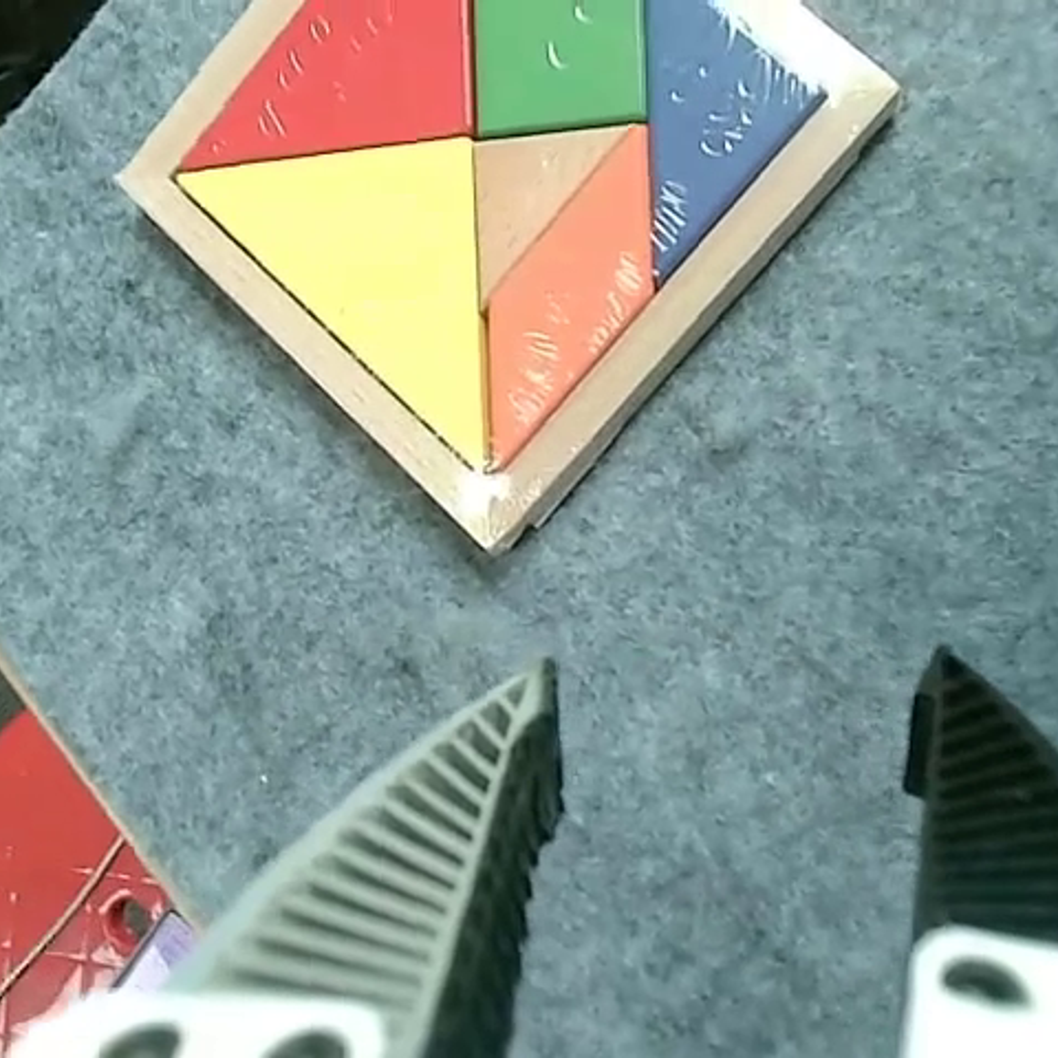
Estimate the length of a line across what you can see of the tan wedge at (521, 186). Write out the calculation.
Real span ≈ 2.4 cm
Endpoints: (474, 147), (554, 214)
Span in pixels = √((554 − 474)² + (214 − 147)²) = 104 px
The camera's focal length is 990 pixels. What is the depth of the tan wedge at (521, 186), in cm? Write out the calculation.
Depth = focal length × real span ÷ span in pixels = 990 × 2.4 ÷ 104 = 22.8 cm
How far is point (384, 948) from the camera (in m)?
0.08
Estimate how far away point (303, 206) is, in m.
0.23
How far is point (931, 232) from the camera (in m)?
0.21
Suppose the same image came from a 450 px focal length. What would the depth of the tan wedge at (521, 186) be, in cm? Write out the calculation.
Depth = focal length × real span ÷ span in pixels = 450 × 2.4 ÷ 104 = 10.4 cm
